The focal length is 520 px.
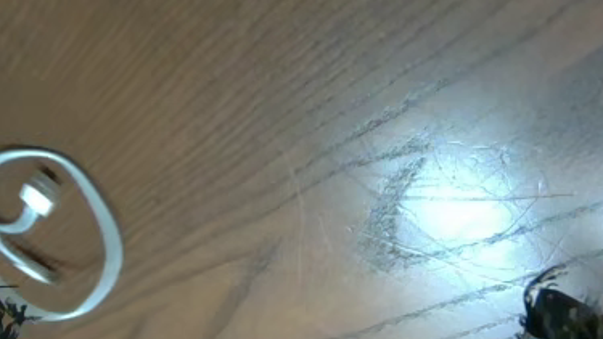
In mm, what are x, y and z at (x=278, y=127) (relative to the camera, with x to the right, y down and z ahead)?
(-10, -18, 227)

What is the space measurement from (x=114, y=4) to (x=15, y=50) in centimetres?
6.7

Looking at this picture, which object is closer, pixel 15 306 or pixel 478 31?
pixel 478 31

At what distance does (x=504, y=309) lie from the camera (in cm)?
23.7

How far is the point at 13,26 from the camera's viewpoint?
0.24 m

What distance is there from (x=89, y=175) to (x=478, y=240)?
0.631ft

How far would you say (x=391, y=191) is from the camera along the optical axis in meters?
0.23

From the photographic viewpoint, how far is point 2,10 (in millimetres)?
237

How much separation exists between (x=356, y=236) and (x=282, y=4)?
0.11m

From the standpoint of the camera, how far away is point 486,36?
190 millimetres

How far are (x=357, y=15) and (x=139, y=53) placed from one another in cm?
9.9

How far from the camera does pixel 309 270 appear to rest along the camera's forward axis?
256 mm

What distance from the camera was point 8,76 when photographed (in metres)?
0.25

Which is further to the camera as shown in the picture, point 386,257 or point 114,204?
point 114,204

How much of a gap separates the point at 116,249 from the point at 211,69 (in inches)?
5.01

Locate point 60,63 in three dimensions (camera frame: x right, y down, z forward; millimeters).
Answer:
(-117, -52, 242)

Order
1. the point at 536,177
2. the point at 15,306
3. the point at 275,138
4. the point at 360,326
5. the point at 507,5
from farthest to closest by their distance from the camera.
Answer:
the point at 15,306 → the point at 360,326 → the point at 275,138 → the point at 536,177 → the point at 507,5

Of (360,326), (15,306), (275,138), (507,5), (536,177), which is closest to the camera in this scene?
(507,5)

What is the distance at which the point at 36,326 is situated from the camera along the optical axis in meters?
0.34

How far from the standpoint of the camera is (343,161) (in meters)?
0.23

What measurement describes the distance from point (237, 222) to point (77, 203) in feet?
0.31

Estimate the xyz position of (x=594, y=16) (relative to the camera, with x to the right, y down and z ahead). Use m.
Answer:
(0.095, -0.050, 0.179)

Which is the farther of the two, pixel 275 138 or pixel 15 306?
pixel 15 306
